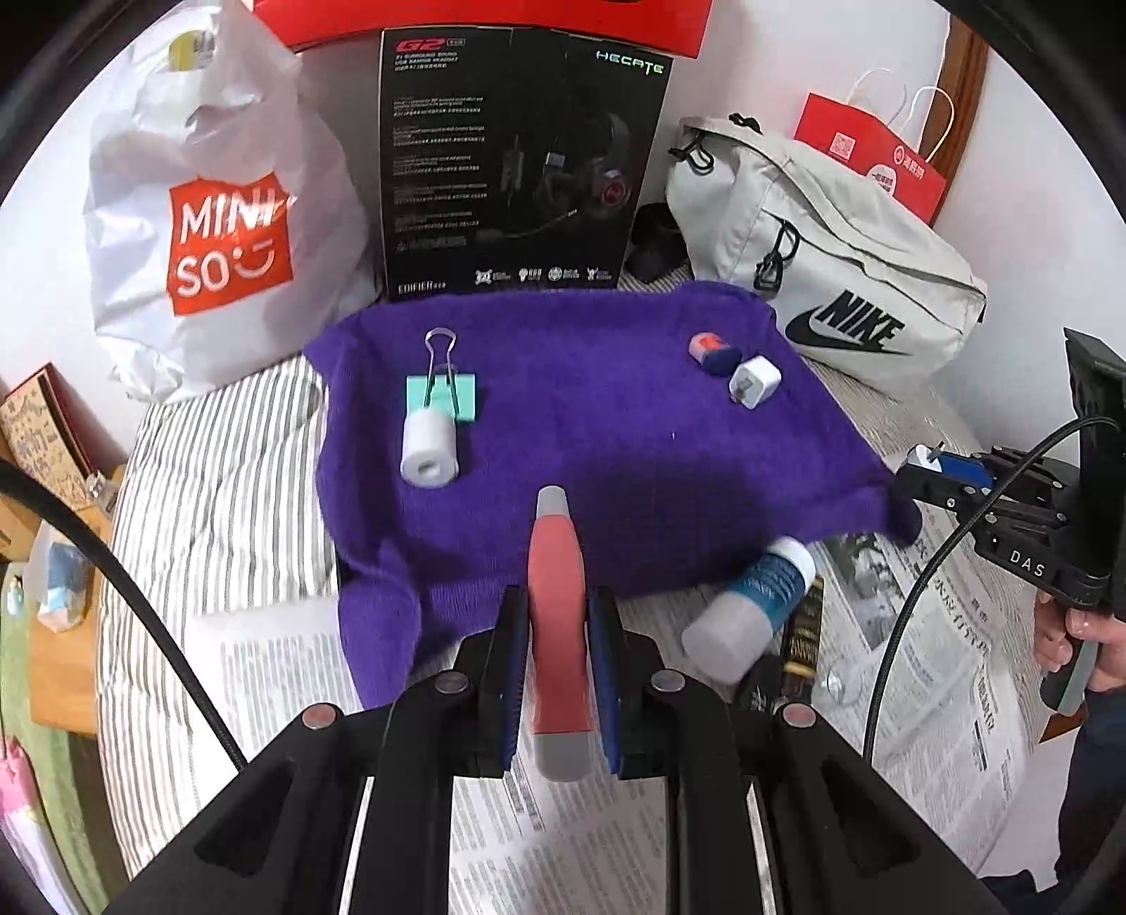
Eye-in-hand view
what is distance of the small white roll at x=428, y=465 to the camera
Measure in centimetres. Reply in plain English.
The estimated depth of the small white roll at x=428, y=465 from the camera is 21.1cm.

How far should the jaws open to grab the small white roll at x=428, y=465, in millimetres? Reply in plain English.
Width-wise, the small white roll at x=428, y=465 comes in at 27mm.

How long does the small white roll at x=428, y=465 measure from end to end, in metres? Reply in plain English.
From one end to the other, the small white roll at x=428, y=465 is roughly 0.042m.

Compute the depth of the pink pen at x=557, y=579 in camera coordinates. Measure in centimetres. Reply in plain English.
The pink pen at x=557, y=579 has a depth from the camera of 12.0cm.

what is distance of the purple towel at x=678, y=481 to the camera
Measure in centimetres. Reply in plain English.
From the viewpoint of this photo, the purple towel at x=678, y=481 is 24.6cm away.

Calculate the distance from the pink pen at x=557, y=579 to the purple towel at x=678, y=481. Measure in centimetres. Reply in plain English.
The real-world distance between the pink pen at x=557, y=579 and the purple towel at x=678, y=481 is approximately 14.7cm.

